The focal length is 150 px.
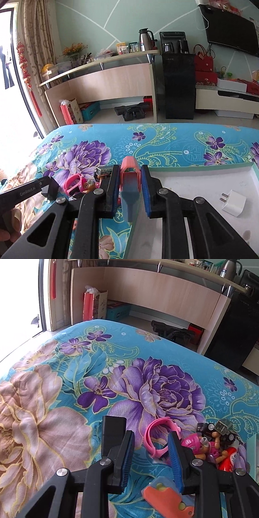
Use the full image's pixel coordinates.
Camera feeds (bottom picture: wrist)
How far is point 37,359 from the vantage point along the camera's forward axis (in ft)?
0.91

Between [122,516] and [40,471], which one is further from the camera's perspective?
[40,471]

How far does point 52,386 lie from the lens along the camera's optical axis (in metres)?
0.23

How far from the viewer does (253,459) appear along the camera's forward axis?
152mm

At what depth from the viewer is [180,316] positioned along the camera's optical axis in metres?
1.21

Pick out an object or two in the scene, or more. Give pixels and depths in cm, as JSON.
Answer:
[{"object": "pink plastic wristband", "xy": [159, 438], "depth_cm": 20.3}, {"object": "floral turquoise bedspread", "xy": [52, 395], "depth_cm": 22.3}]

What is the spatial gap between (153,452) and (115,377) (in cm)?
15.7

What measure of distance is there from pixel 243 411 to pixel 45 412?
15.48 inches

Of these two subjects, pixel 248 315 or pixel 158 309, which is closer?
pixel 248 315

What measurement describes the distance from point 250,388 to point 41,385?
50.9 centimetres

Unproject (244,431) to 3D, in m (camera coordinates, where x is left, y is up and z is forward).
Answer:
(-0.235, -0.087, 0.220)

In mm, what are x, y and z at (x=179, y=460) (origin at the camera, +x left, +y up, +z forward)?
(-29, -43, 76)

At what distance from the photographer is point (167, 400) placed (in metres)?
0.25

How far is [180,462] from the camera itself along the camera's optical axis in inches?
2.87

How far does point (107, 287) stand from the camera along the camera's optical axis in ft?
4.27

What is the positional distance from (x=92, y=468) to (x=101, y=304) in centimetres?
139.2

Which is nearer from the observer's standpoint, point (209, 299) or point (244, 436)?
point (244, 436)

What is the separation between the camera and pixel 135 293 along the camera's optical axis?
1.24 m
